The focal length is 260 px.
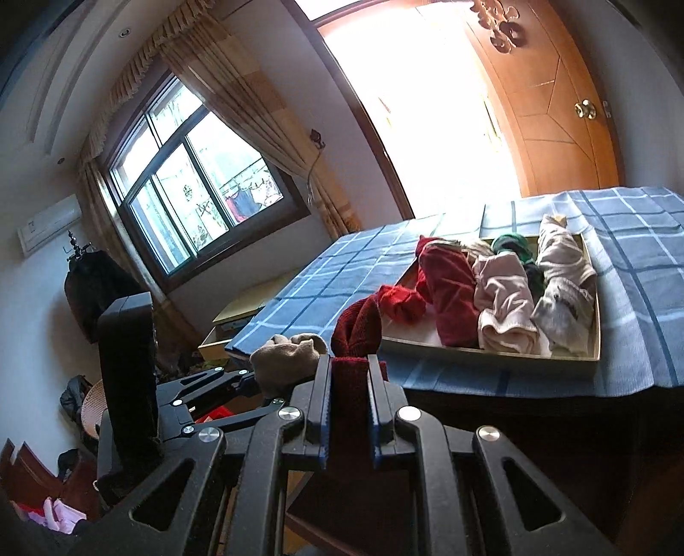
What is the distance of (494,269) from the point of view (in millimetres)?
283

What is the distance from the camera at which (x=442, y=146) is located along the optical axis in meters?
2.263

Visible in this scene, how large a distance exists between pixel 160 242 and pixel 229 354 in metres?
2.161

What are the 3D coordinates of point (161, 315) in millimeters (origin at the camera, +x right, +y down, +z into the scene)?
(-1790, 205, 2107)

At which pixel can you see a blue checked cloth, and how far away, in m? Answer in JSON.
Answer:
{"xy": [350, 264], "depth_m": 0.664}

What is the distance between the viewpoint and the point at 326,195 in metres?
1.346

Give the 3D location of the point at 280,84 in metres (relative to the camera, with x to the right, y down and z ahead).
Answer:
(-0.367, -1.192, 1.100)

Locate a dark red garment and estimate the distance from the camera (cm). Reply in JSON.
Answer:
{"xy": [357, 329], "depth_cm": 13.1}

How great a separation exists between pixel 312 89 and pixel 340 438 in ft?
5.129

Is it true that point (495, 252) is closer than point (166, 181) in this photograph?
Yes

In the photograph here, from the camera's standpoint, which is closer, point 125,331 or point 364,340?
point 125,331

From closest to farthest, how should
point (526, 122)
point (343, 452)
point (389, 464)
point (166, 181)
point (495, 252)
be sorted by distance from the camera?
point (389, 464) < point (343, 452) < point (495, 252) < point (526, 122) < point (166, 181)

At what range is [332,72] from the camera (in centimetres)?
103.7

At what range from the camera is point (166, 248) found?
6.741 ft

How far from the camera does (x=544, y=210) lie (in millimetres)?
440

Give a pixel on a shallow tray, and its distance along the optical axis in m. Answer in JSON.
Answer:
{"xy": [492, 357], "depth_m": 0.227}

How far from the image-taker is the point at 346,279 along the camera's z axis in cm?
60.6

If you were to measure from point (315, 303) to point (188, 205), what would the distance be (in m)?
1.883

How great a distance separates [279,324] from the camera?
0.566m

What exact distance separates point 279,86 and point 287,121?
0.257m
